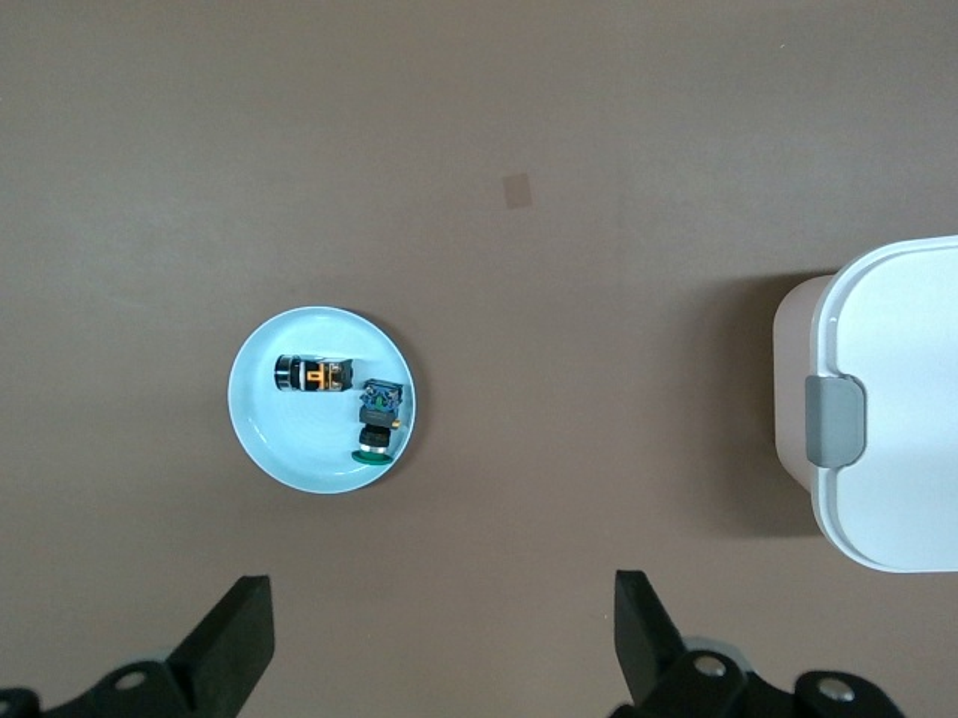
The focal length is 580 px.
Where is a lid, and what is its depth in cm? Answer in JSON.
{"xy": [883, 392], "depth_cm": 39.4}
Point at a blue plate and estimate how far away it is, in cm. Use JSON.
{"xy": [301, 434], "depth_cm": 58.2}
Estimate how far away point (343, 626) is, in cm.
61.2
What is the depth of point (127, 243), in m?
0.570
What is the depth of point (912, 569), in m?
0.410
